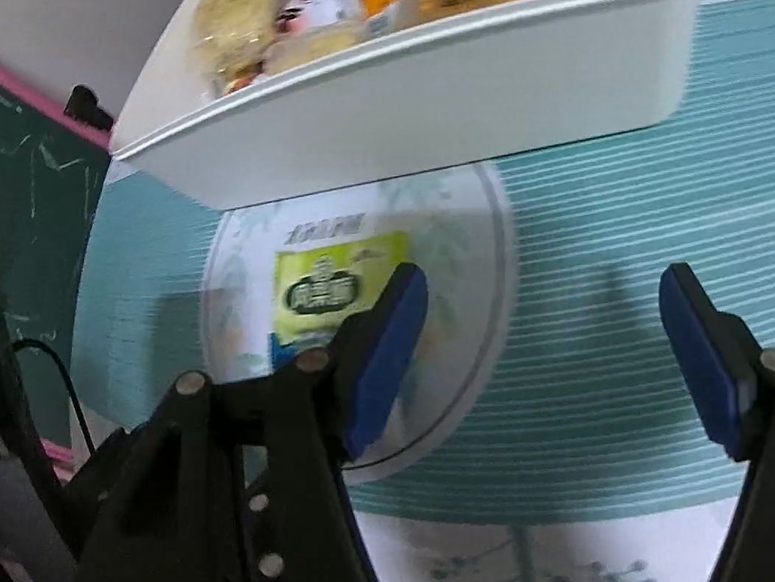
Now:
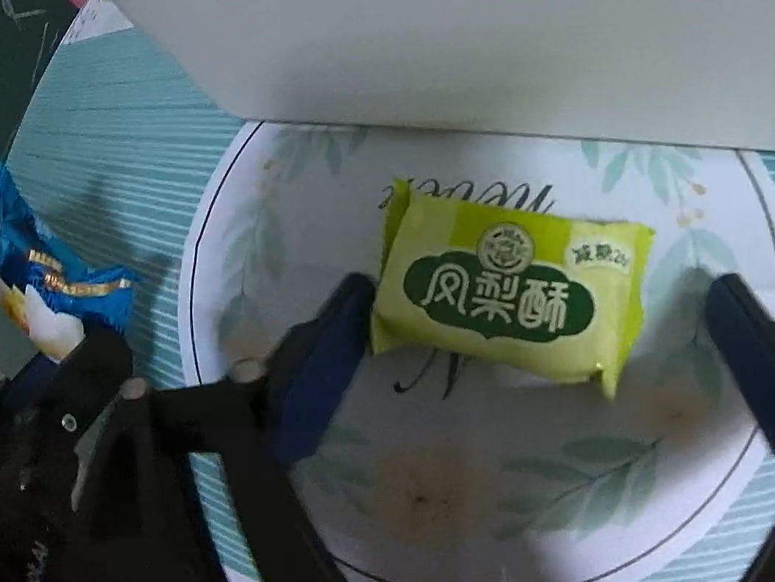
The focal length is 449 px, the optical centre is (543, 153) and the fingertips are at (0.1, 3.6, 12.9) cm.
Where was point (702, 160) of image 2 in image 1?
[449, 175]
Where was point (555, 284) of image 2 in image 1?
[344, 278]
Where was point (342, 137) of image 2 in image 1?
[270, 209]
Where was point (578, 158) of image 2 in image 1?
[378, 193]
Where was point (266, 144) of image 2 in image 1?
[235, 223]
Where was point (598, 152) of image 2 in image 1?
[389, 187]
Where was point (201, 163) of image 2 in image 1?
[204, 243]
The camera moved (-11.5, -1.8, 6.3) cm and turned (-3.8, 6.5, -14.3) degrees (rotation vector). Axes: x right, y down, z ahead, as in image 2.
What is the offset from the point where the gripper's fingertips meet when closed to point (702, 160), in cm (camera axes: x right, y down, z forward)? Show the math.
Match in image 1: (449, 175)
Lens distortion: small
Corrected for the turn = (449, 175) rotated by (3.8, -6.5, 14.3) degrees = (396, 115)
Disparity in x = 396 − 702 = -306 px
Pixels from centre = 396 − 543 = -147 px
Depth = (focal length × move right − pixels from centre × move ahead) / disparity = (449 × (-11.5) − (-147) × 6.3) / (-306) = (-5163.5 − (-926.1)) / (-306) = -4237.4 / (-306) = 13.8 cm
Right of the camera ≈ 5.1 cm
Down from the camera ≈ 0.2 cm
From the fingertips = (right, down, depth) − fingertips = (5.1, 0.2, 13.8) − (0.1, 3.6, 12.9) = (5.0, -3.4, 0.9) cm
Between the fingers? no
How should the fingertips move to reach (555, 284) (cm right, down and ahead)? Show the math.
Match in image 1: (344, 278)
Lens distortion: too large to triangulate
Depth ≈ 10.0 cm
Right of the camera = (x − centre x) × depth / focal length = (555 − 543) × 10.0 / 449 = 0.3 cm
Down from the camera = (y − centre y) × depth / focal length = (284 − 153) × 10.0 / 449 = 2.9 cm
From the fingertips = (right, down, depth) − fingertips = (0.3, 2.9, 10.0) − (0.1, 3.6, 12.9) = (0.2, -0.7, -2.9) cm
Between the fingers? maybe
